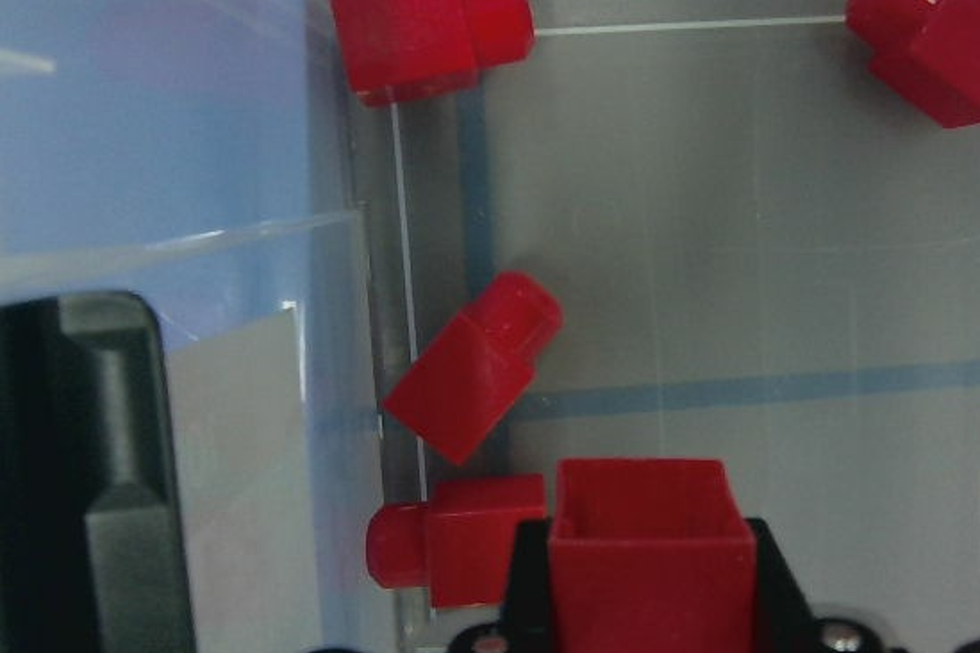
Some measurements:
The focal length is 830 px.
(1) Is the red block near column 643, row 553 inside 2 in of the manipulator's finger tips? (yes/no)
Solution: Yes
